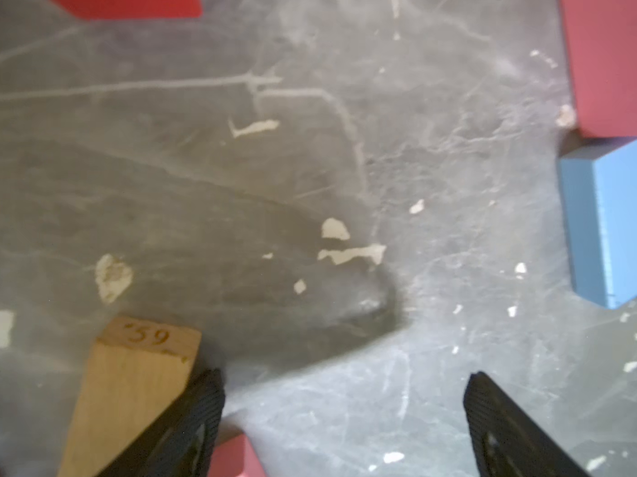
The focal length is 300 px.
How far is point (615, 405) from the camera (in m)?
0.158
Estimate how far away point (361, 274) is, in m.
0.107
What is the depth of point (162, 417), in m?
0.075
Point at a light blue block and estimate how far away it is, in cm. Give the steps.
Position in the image: (610, 171)
Opposite edges: (605, 140), (618, 307)
Apparent span = sqrt((618 - 605)^2 + (307 - 140)^2) = 168 px
True span: about 6.2 cm
Distance from the camera = focal length * true span / apparent span = 300 * 6.2 / 168 = 11.1 cm
